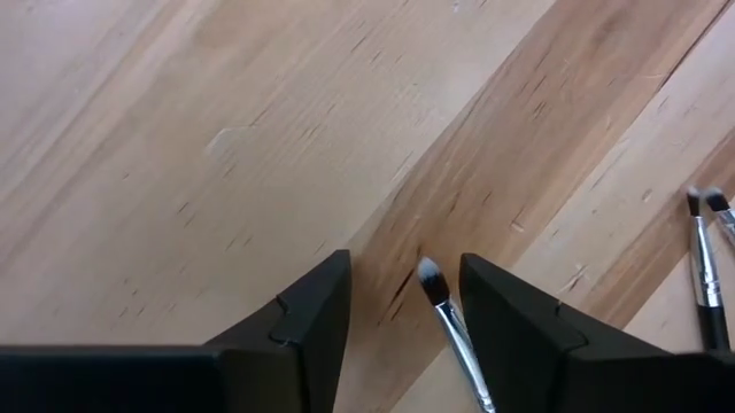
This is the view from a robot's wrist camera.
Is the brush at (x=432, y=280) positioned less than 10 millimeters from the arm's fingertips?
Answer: No
